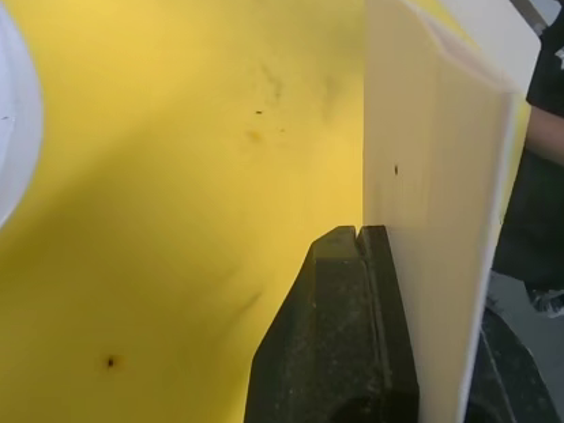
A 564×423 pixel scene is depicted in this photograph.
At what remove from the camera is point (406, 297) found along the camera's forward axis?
6.5 centimetres

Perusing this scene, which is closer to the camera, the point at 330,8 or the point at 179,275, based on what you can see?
the point at 179,275

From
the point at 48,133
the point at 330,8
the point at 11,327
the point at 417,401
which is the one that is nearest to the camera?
the point at 417,401

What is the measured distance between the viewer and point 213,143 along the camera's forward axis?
183mm

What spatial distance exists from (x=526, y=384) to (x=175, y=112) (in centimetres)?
14.4

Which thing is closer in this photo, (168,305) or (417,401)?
(417,401)

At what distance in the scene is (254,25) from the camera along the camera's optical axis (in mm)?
228

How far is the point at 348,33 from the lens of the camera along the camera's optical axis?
0.275 m

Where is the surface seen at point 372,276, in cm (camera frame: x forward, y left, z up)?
(7.1, -1.2, -0.9)

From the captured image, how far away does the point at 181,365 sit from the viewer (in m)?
0.140

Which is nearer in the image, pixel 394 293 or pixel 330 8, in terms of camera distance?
pixel 394 293

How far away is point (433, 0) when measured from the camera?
38.2cm

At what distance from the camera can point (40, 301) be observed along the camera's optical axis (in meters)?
0.128

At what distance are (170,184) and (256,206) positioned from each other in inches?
1.22

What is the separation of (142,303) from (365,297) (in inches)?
3.47

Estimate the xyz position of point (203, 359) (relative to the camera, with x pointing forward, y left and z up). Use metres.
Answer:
(0.144, 0.020, -0.039)

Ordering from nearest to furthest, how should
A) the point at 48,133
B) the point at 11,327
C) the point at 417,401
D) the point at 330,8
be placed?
1. the point at 417,401
2. the point at 11,327
3. the point at 48,133
4. the point at 330,8

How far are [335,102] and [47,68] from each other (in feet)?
0.399

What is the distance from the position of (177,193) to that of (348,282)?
0.103 meters

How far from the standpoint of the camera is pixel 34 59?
0.517ft

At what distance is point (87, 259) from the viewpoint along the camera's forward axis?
0.139 meters

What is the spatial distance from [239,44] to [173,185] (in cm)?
7.9

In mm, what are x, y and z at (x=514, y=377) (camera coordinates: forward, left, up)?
(61, -27, -20)
